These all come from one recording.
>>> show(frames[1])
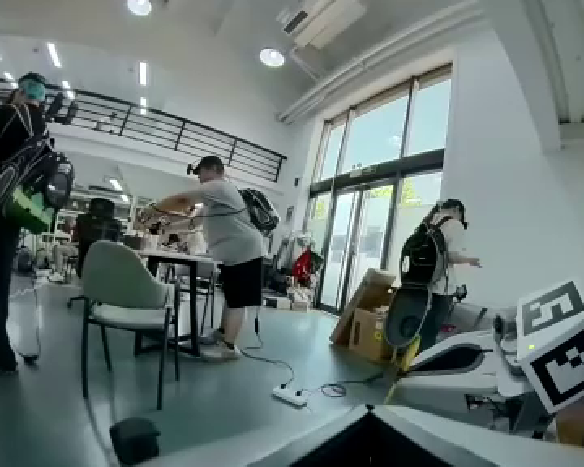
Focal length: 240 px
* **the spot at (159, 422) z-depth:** 1.0m
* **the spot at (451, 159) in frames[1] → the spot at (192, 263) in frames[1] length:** 2.9m
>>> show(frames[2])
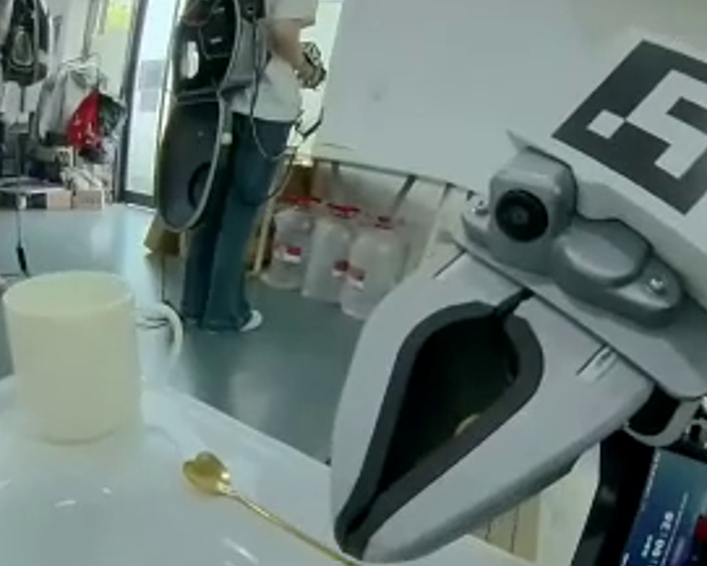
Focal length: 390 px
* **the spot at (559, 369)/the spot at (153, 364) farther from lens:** the spot at (153, 364)
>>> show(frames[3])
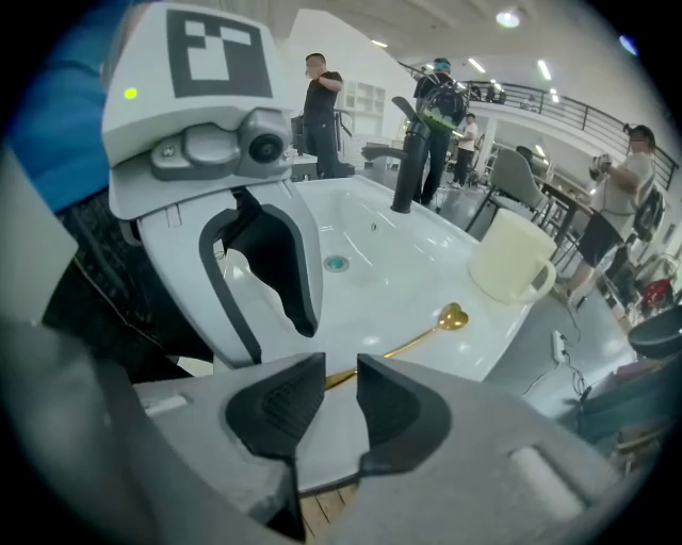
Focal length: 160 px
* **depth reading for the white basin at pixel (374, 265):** 0.3m
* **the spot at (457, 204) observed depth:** 2.0m
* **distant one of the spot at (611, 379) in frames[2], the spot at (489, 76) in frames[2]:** the spot at (489, 76) in frames[2]
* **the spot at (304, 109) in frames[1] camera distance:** 5.8m
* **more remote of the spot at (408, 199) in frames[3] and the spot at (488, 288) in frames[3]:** the spot at (408, 199) in frames[3]
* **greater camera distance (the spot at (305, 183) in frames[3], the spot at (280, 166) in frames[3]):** the spot at (305, 183) in frames[3]
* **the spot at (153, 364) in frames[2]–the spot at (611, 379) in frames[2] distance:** 1.3m
